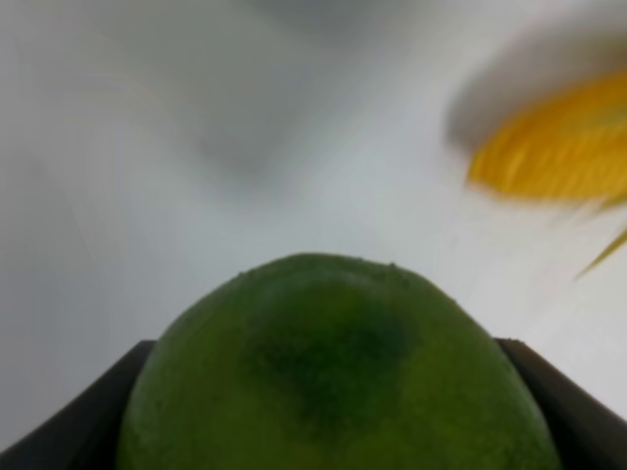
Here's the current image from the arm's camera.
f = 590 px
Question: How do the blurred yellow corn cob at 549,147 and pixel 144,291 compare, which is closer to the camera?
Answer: blurred yellow corn cob at 549,147

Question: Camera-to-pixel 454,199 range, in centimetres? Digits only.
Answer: 19.7

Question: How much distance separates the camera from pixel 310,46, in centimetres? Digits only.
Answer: 18.7

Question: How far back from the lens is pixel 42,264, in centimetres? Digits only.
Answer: 22.3

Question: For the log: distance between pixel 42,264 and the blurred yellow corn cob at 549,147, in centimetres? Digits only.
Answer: 18.0

